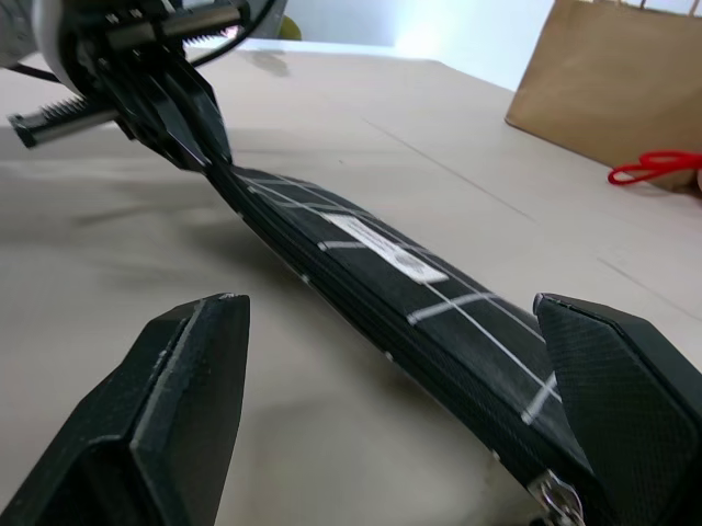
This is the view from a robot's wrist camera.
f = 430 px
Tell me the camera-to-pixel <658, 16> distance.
43.9 cm
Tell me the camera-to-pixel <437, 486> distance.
13.6 cm
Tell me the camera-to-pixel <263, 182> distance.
19.4 cm
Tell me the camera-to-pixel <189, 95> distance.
18.8 cm
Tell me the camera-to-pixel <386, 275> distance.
14.9 cm
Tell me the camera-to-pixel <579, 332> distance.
8.3 cm
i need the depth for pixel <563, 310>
8.9 cm
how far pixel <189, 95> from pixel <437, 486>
18.0 cm
